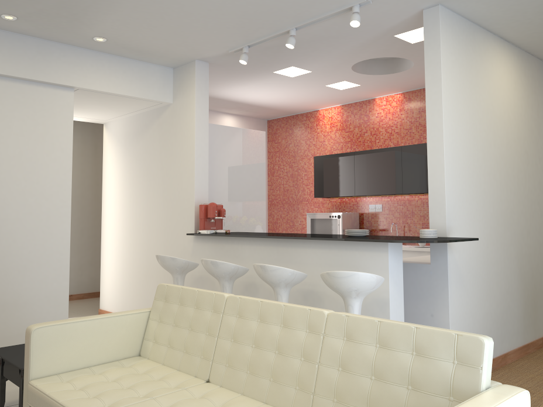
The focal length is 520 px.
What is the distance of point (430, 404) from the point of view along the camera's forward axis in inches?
80.8

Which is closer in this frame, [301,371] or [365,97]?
[301,371]

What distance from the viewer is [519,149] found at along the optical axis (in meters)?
5.38

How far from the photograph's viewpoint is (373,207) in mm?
7809

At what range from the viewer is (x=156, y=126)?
21.2 feet

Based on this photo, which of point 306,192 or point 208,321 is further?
point 306,192

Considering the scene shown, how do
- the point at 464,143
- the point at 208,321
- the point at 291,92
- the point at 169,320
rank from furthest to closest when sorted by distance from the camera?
1. the point at 291,92
2. the point at 464,143
3. the point at 169,320
4. the point at 208,321

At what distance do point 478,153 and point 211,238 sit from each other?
111 inches

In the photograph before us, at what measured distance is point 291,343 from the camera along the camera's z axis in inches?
104

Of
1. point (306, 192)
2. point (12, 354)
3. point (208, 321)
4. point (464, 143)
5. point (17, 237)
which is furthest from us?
point (306, 192)

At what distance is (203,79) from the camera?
5.94m

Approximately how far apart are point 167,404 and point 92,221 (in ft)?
23.0

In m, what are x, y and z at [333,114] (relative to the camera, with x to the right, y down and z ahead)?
(1.01, -1.46, 8.41)

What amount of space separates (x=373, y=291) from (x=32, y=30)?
3980 millimetres

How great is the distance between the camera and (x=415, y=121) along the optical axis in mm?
7303

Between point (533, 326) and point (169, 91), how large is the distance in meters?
4.80

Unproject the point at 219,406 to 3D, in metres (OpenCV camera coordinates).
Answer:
(-0.26, 1.03, 2.69)

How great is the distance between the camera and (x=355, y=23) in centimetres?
431

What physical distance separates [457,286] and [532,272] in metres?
1.63

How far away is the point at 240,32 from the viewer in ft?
16.4

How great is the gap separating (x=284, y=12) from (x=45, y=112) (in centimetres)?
265

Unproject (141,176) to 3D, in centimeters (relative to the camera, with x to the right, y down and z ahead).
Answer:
(-168, -35, 670)

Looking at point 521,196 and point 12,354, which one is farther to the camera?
point 521,196
